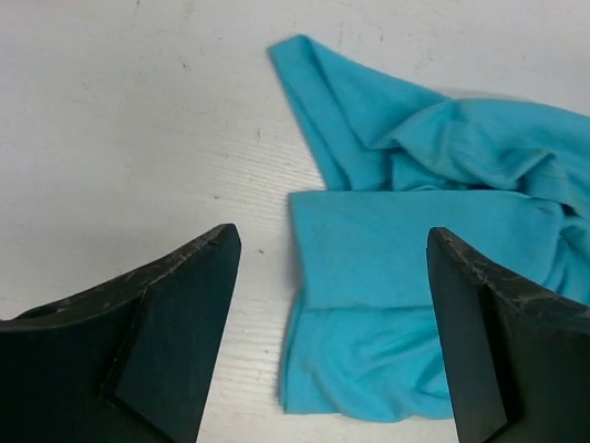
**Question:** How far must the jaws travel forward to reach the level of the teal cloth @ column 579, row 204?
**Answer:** That'd be 12.8 centimetres.

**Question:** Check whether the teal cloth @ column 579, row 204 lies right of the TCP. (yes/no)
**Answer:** yes

